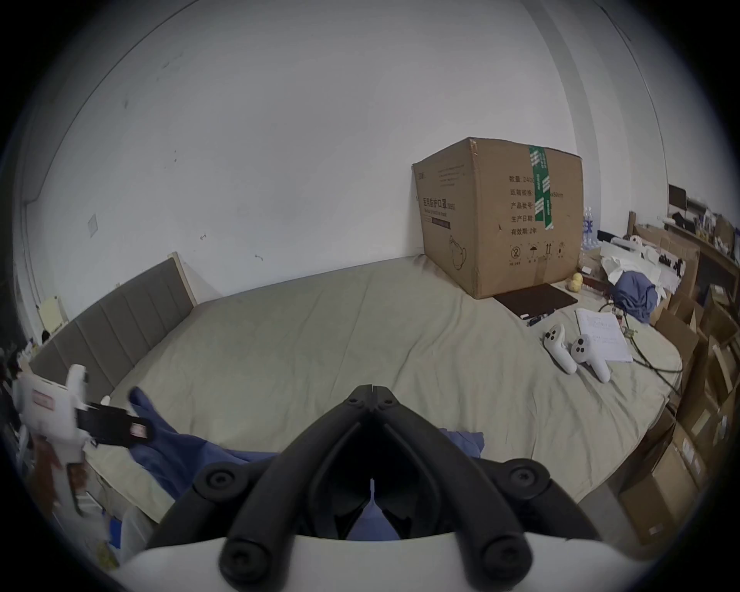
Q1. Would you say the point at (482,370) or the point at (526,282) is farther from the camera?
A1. The point at (526,282).

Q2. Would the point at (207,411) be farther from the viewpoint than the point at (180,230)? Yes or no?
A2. no

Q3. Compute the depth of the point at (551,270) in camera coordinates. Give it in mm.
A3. It's roughly 626 mm from the lens.

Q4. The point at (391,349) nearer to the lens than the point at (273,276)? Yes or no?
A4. yes

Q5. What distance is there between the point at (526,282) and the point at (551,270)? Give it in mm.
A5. That's roughly 136 mm.

